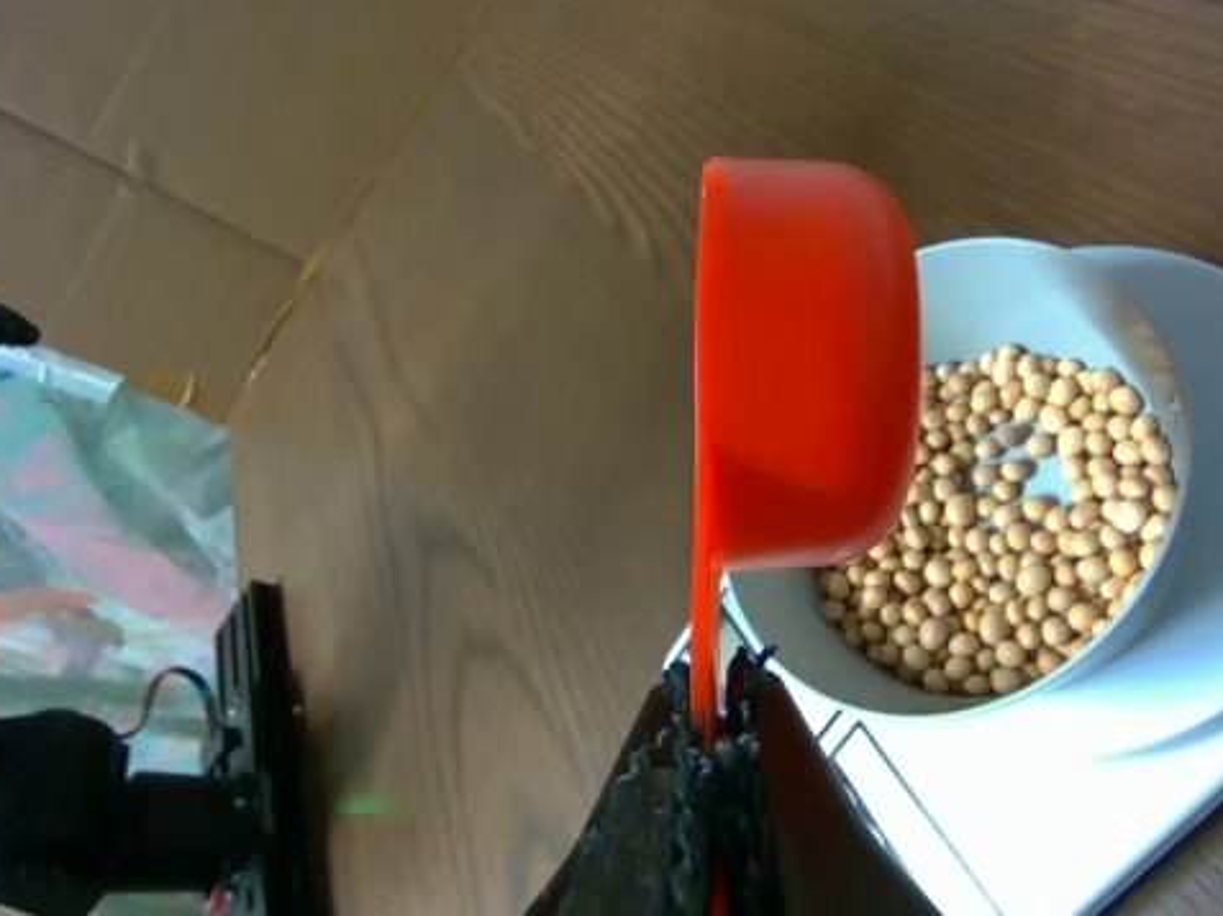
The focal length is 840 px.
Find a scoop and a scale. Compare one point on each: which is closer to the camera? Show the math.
Scoop: at (808, 278), depth ~ 10.7 cm
Scale: at (1116, 758), depth ~ 19.9 cm
Compare the depths: 10.7 < 19.9
Answer: scoop
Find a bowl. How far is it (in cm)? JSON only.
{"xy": [1006, 288], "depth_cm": 21.6}
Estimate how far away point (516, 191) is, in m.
0.61
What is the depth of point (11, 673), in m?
1.00
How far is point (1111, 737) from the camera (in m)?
0.19
